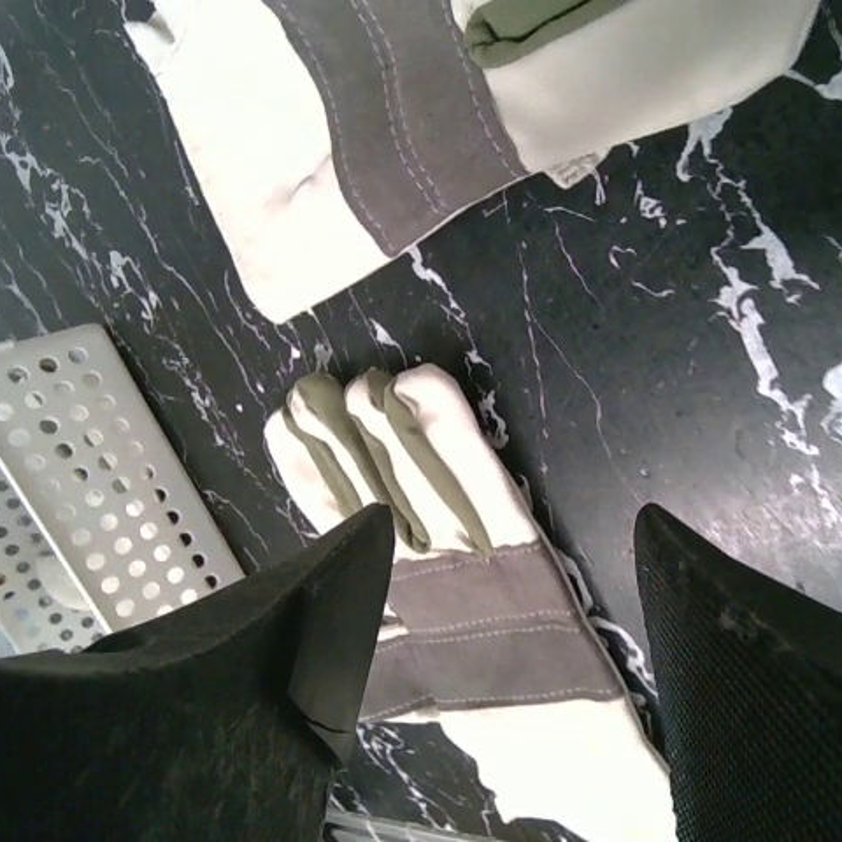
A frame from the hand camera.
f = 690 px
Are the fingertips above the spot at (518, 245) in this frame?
No.

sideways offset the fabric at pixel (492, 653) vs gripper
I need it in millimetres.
Left by 13 mm.

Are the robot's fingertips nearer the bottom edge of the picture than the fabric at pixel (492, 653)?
No.

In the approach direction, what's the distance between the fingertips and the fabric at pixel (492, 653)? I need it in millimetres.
43 mm.

